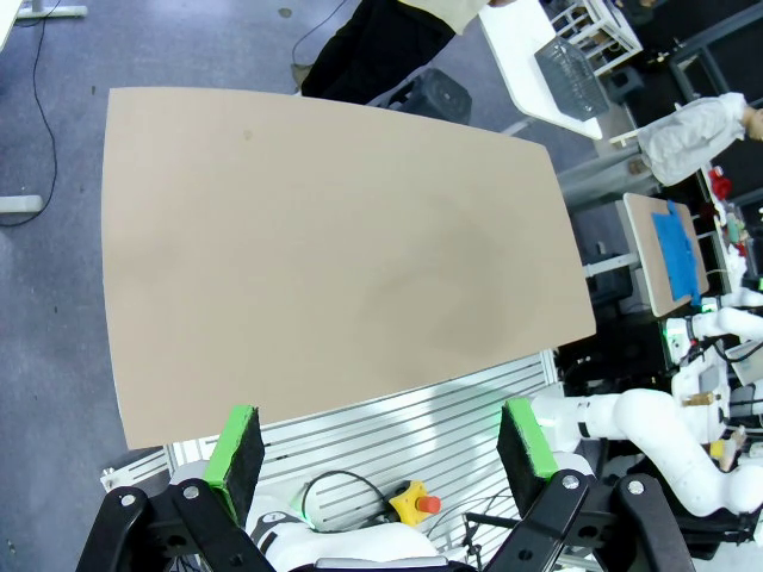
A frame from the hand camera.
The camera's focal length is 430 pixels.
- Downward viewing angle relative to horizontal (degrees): 55
